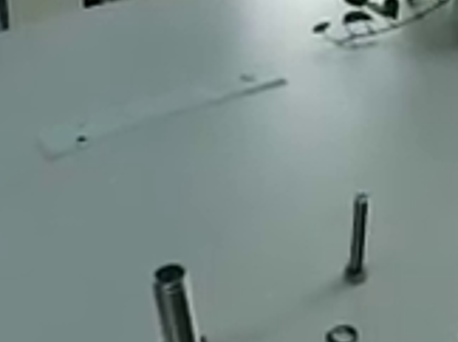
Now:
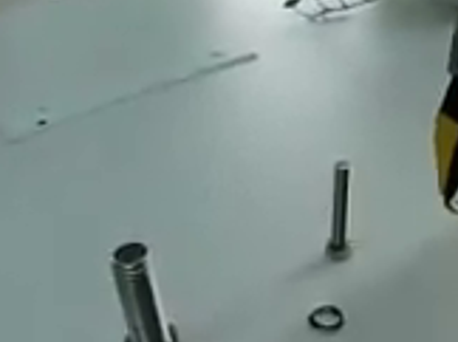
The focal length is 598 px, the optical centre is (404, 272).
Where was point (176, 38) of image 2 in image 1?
[207, 58]
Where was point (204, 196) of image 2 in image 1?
[234, 218]
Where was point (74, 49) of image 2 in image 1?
[110, 66]
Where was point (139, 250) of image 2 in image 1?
[178, 271]
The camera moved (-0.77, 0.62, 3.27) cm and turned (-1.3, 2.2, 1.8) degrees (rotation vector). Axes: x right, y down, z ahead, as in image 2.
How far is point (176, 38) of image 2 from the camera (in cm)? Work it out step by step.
Same point in image 1: (207, 58)
Lens distortion: too large to triangulate
Estimated depth ~ 67.6 cm
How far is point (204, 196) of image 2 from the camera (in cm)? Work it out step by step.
Same point in image 1: (234, 218)
Lens distortion: too large to triangulate
Estimated depth ~ 39.4 cm
